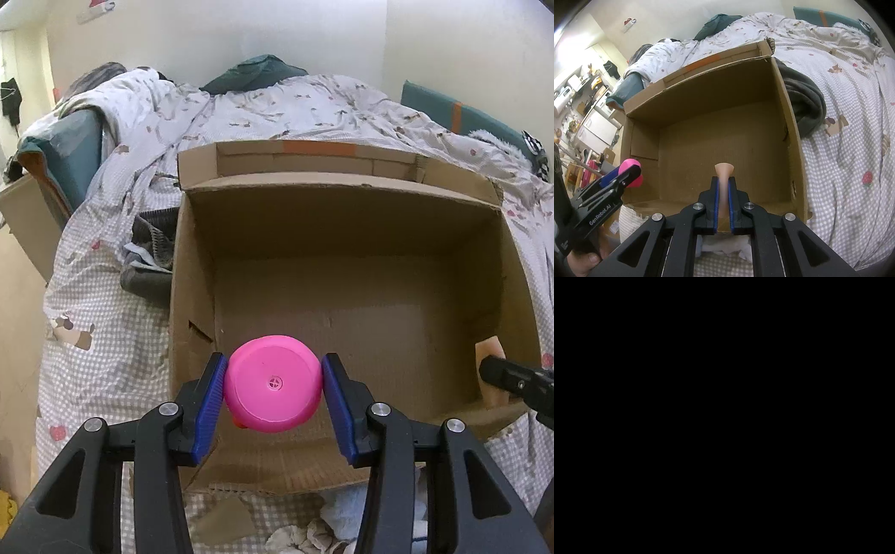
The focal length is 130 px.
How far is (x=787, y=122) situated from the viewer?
0.124m

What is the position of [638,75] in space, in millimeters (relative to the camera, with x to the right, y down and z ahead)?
(-482, -410, 541)

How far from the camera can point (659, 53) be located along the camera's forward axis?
2.401 feet

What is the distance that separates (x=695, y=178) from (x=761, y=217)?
192 millimetres

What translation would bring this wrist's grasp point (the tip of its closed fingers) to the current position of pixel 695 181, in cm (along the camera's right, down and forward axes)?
(-5.4, 2.7, 10.9)

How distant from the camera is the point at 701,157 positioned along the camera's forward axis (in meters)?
0.245

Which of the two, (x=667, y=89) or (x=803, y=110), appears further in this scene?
(x=803, y=110)

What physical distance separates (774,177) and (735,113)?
5.16 inches

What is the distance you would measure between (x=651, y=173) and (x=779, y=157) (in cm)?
26.5

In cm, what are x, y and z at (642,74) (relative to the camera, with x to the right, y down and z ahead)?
(-45.9, -41.3, 54.8)

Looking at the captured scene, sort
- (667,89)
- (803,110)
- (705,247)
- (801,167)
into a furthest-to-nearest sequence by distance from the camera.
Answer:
(803,110)
(667,89)
(705,247)
(801,167)

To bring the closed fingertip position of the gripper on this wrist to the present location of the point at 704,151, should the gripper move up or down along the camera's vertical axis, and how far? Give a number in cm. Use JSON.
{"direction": "up", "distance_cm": 2.9}

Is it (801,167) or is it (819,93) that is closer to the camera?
(801,167)

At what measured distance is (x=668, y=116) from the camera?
24.5cm

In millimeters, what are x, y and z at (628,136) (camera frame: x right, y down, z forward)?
(-193, -22, 214)

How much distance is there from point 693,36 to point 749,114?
57.09 inches

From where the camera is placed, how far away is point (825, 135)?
18.6cm

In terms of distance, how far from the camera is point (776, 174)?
18.8 cm

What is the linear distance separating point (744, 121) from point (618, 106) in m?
0.571

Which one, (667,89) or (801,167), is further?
(667,89)

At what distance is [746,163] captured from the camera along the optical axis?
0.211 meters

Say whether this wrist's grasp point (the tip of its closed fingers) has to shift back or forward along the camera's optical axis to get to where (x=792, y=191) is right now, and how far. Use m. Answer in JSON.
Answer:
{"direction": "forward", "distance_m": 0.027}

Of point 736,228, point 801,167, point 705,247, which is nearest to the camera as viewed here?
point 736,228

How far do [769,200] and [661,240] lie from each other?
0.170m

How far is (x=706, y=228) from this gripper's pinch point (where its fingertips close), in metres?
0.069

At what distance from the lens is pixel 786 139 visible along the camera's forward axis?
0.177m

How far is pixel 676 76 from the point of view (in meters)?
0.321
